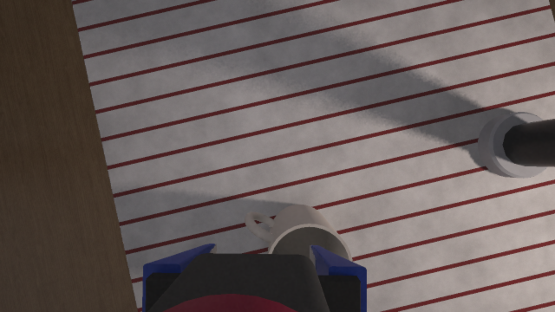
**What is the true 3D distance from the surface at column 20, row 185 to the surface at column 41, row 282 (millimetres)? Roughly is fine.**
Just about 503 millimeters.

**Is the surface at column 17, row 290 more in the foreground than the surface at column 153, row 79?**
No.

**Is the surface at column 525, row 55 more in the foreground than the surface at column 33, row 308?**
Yes.

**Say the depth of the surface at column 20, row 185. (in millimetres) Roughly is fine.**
Somewhere near 1180 millimeters.

